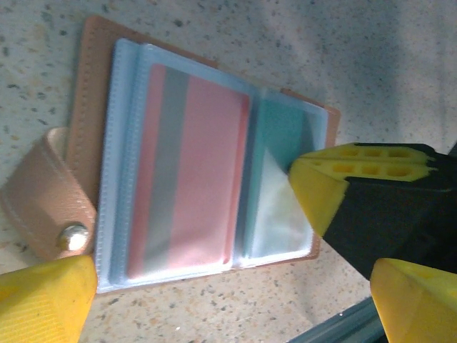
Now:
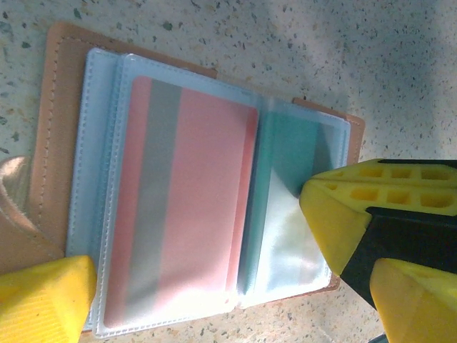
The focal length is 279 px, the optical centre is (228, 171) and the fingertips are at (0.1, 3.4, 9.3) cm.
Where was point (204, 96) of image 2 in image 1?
[209, 83]
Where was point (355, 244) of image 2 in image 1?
[335, 207]
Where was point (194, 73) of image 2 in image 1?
[199, 63]
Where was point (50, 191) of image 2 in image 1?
[83, 157]
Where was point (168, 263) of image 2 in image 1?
[177, 225]
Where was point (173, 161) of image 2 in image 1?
[182, 137]
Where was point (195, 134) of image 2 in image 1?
[200, 115]
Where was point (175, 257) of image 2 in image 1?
[183, 220]
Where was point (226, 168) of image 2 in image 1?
[226, 145]
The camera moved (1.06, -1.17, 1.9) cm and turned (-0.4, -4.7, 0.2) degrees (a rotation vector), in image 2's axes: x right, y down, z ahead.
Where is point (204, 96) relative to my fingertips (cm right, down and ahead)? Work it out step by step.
Match in image 1: (209, 83)
Lens distortion: small
Corrected for the turn = (209, 83) rotated by (0.4, 4.7, -0.2) degrees = (232, 81)
Disparity in x = 232 - 204 = 28 px
Pixels from centre = 232 - 228 = 4 px
Depth = (focal length * move right - pixels from centre * move ahead) / disparity = (279 * 1.06 - 4 * 1.9) / 28 = (295.74 - 7.6) / 28 = 288.14 / 28 = 10.3 cm
Right of the camera = (x - centre x) * depth / focal length = (204 - 228) * 10.3 / 279 = -0.9 cm
Down from the camera = (y - centre y) * depth / focal length = (96 - 171) * 10.3 / 279 = -2.8 cm
Offset = (right, down, depth) - fingertips = (-0.9, -2.8, 10.3) - (0.1, 3.4, 9.3) = (-1.0, -6.2, 1.0) cm
Would closing now pinch that exact spot? no
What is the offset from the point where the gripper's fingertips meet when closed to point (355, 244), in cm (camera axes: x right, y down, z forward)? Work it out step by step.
Match in image 1: (335, 207)
Lens distortion: small
Corrected for the turn = (335, 207) rotated by (0.4, 4.7, -0.2) degrees = (362, 206)
Disparity in y = 206 - 244 = -38 px
Pixels from centre = 206 - 171 = 35 px
Depth = (focal length * move down - pixels from centre * move ahead) / disparity = (279 * (-1.17) - 35 * 1.9) / (-38) = (-326.43 - 66.5) / (-38) = -392.93 / (-38) = 10.3 cm
Right of the camera = (x - centre x) * depth / focal length = (355 - 228) * 10.3 / 279 = 4.7 cm
Down from the camera = (y - centre y) * depth / focal length = (244 - 171) * 10.3 / 279 = 2.7 cm
Offset = (right, down, depth) - fingertips = (4.7, 2.7, 10.3) - (0.1, 3.4, 9.3) = (4.6, -0.7, 1.0) cm
Would closing now pinch that exact spot? maybe
